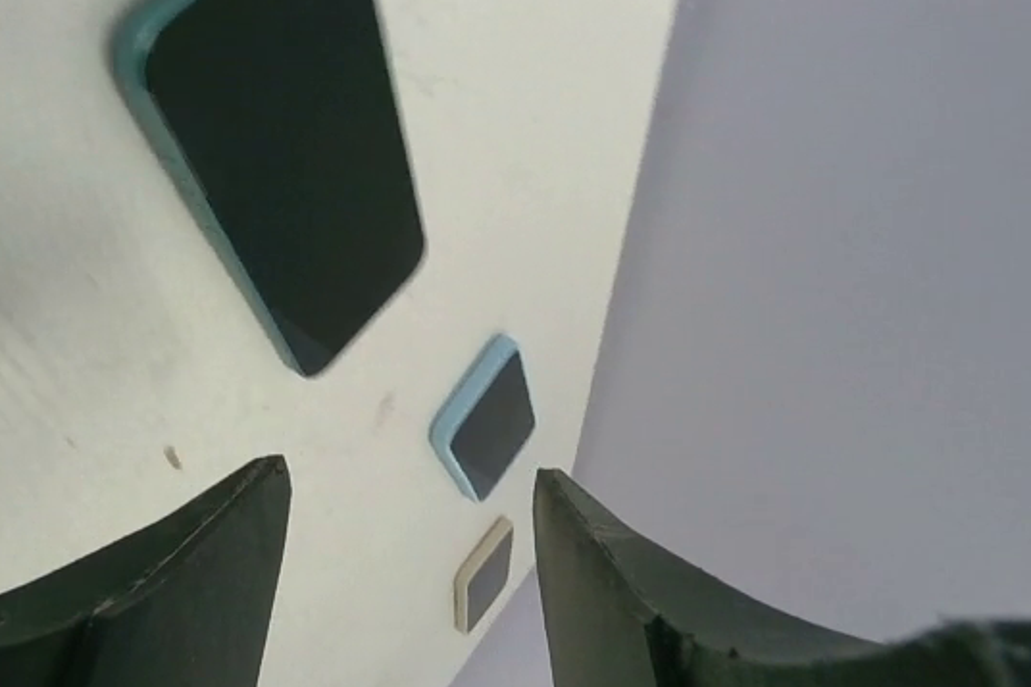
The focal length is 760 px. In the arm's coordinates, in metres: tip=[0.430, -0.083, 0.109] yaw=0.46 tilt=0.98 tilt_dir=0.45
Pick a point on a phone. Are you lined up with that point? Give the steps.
Phone: at (251, 66)
Where the gripper would land if lowered straight down: (91, 291)
Gap right in the picture ≈ 0.054 m
Gap up in the picture ≈ 0.037 m
Picture right, in the arm's axes = (cos(yaw), sin(yaw)) = (cos(0.46), sin(0.46)) = (0.896, 0.444)
Picture up, in the arm's axes = (-sin(yaw), cos(yaw)) = (-0.444, 0.896)
Move = gap right × picture right + gap up × picture up = 0.054 × (0.896, 0.444) + 0.037 × (-0.444, 0.896) = (0.032, 0.057) m
New position = tip + move = (0.430, -0.083) + (0.032, 0.057) = (0.462, -0.026) m
Length of the move = √(0.032² + 0.057²) = 0.065 m
Lined up (within 0.02 m)? 0.065 ≥ 0.02, so no
